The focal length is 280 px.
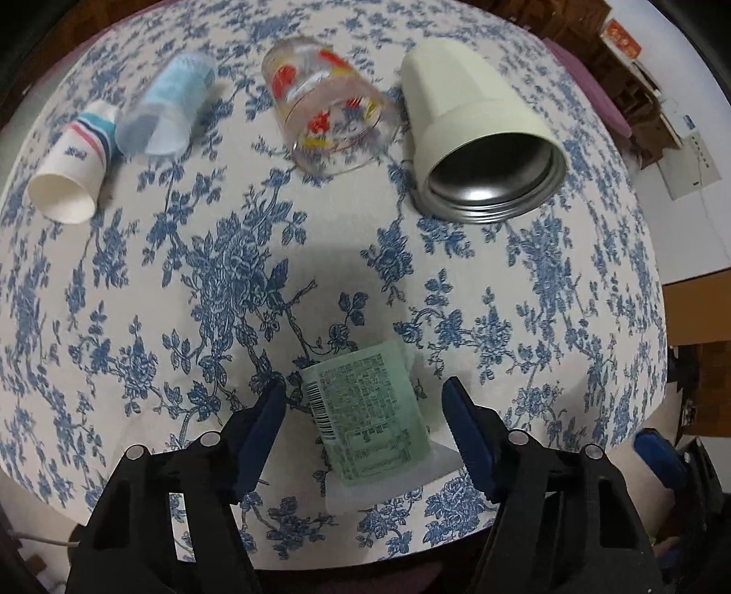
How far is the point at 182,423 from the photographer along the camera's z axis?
5.13 inches

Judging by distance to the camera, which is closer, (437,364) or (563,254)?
(437,364)

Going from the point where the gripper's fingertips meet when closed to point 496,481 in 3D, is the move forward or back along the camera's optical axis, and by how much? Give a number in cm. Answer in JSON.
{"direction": "back", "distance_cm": 7.1}

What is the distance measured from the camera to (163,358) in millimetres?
133

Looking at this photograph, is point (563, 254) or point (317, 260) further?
point (563, 254)

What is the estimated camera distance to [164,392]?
130 millimetres

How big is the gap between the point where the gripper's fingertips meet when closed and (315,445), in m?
0.052

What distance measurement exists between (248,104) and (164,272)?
0.471 ft

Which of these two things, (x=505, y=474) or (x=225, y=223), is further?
(x=225, y=223)

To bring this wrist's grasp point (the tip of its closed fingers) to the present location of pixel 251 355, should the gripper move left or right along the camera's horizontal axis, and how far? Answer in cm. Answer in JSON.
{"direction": "left", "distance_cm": 6.2}

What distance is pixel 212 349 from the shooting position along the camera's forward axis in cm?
14.1

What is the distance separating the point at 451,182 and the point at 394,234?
51mm

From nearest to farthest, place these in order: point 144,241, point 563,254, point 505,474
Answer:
point 505,474 → point 144,241 → point 563,254

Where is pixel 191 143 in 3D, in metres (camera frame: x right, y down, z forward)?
(-0.128, -0.124, 0.151)

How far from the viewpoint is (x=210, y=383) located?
138 mm

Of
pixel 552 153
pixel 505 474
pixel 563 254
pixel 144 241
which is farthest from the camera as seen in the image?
pixel 563 254

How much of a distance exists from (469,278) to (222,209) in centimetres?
16.5

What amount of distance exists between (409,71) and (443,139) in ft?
0.311

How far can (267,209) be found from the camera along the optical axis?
156mm

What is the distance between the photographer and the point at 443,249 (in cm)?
17.3

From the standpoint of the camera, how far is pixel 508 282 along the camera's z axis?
0.594ft

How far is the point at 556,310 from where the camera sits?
18.8 centimetres

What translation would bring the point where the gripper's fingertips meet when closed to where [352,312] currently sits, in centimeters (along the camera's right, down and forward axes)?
(-0.7, -3.4, 2.8)

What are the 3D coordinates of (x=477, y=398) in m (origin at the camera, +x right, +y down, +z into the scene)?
(0.073, 0.057, 0.166)

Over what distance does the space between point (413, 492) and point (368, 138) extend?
0.238 meters

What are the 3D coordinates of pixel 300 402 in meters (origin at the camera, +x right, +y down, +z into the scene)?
(-0.035, 0.051, 0.147)
